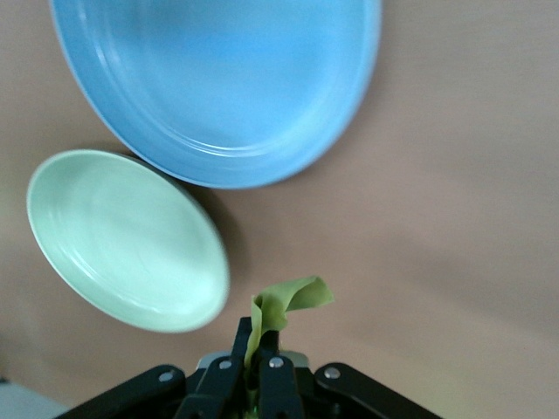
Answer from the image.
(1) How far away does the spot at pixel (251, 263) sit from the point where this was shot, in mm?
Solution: 307
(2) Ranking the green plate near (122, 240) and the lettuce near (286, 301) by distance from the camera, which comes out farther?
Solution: green plate
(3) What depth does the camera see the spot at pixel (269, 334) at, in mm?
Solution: 141
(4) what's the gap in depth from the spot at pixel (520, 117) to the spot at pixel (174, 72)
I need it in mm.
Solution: 33
